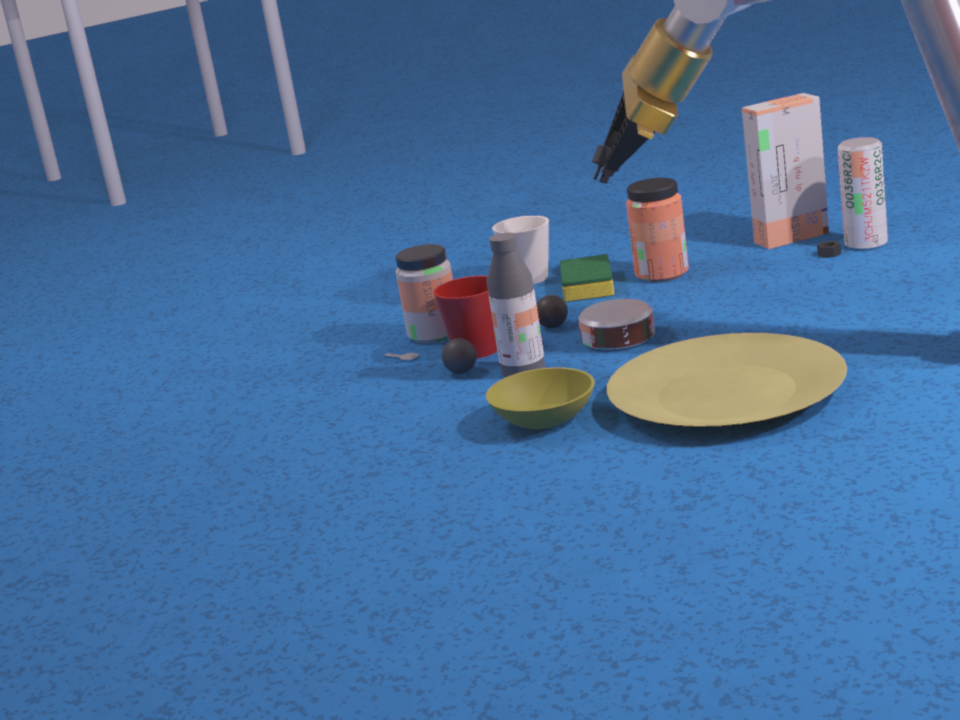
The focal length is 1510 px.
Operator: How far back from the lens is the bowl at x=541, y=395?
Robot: It's about 1.58 m away.
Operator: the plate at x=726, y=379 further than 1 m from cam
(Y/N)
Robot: Y
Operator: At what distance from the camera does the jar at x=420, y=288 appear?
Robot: Somewhere near 1.79 m.
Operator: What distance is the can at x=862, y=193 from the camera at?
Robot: Close to 1.86 m.
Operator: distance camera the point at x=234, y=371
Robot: Looks like 1.83 m.
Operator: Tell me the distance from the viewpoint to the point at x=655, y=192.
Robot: I'd estimate 1.85 m.
